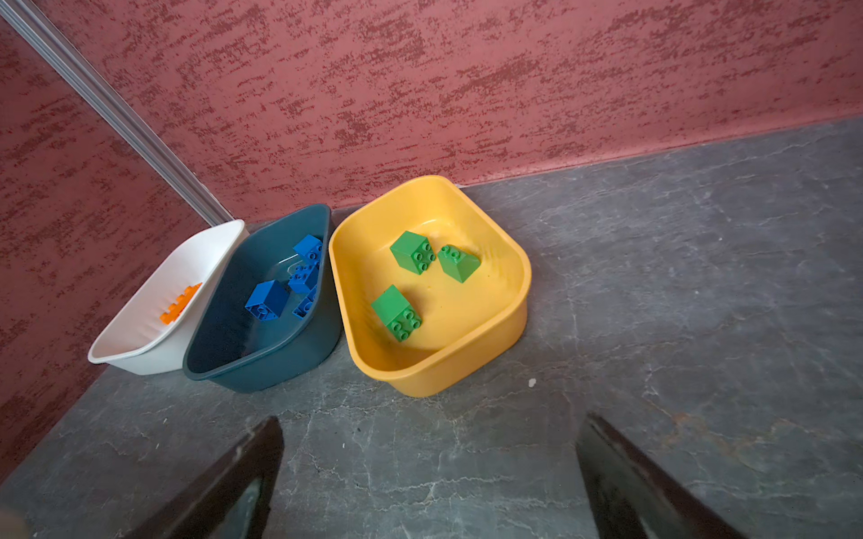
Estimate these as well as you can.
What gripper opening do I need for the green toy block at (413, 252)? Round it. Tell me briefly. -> Around 0.05 m, I'd say.
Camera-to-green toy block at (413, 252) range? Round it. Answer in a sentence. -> The depth is 0.35 m.
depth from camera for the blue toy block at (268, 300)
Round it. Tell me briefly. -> Maybe 0.40 m.
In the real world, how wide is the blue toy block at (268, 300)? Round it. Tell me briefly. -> Something like 0.04 m.
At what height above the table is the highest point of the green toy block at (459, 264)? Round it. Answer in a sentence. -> Its top is 0.04 m up.
